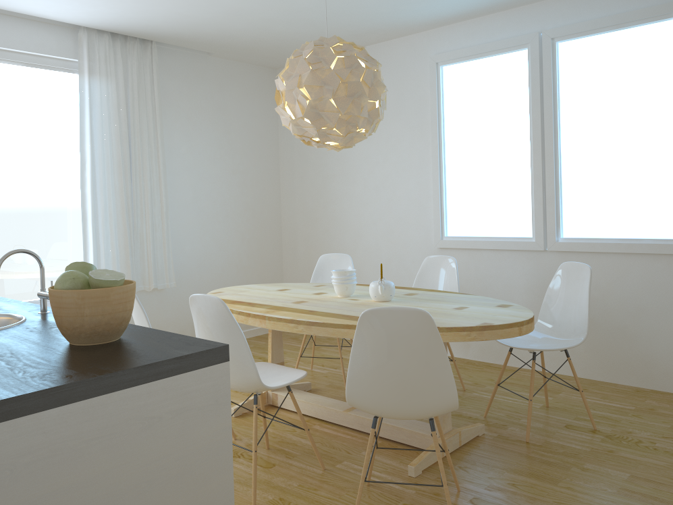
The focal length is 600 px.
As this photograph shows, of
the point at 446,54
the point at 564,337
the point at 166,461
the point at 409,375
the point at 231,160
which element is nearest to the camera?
the point at 166,461

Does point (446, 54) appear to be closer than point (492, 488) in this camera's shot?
No

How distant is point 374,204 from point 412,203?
410 millimetres

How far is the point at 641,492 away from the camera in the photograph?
2631mm

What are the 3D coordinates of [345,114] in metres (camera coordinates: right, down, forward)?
(0.05, -0.73, 3.11)

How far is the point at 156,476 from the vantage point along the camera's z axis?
1301mm

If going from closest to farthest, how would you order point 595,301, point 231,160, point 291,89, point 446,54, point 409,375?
point 409,375, point 291,89, point 595,301, point 446,54, point 231,160

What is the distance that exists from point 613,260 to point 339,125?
7.24ft

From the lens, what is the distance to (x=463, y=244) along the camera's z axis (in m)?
4.76

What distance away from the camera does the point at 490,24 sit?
450cm

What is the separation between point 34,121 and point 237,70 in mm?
1988

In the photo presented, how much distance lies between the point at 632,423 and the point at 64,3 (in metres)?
4.43

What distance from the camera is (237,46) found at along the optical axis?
5165 mm

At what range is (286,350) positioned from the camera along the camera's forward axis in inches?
211

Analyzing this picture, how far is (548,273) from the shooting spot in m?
4.38

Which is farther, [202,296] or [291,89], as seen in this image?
[291,89]

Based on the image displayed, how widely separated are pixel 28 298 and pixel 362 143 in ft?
9.88

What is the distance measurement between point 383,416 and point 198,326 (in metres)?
0.95

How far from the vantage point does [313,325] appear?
2860 millimetres

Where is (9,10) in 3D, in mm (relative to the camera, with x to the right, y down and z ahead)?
(-2278, -1686, 4072)

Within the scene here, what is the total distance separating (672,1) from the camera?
12.1ft

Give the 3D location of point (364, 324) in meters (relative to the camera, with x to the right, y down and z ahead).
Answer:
(0.10, 0.26, 2.21)

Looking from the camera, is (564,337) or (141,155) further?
(141,155)
